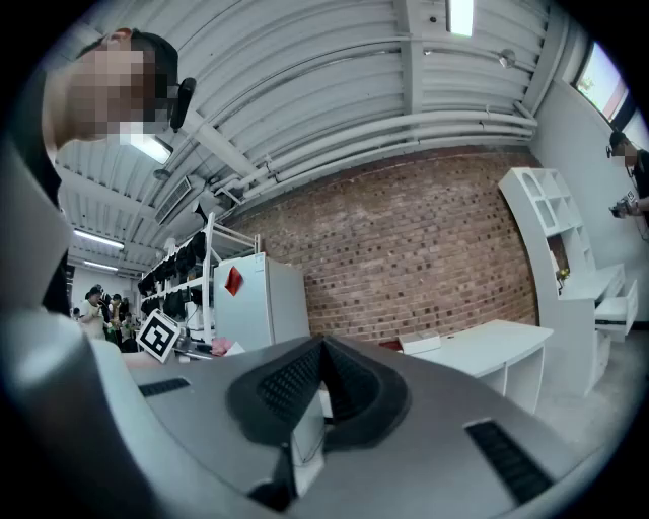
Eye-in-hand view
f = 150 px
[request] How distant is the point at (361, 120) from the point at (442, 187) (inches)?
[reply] About 43.5 in apart.
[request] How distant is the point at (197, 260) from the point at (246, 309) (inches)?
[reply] About 28.4 in apart.
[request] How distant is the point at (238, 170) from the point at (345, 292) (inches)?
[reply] About 69.6 in apart.
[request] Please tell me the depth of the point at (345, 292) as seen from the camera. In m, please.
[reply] Its depth is about 1.274 m.
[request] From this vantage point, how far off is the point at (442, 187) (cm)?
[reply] Estimated at 118.3 cm.
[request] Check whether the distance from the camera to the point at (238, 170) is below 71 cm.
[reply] No
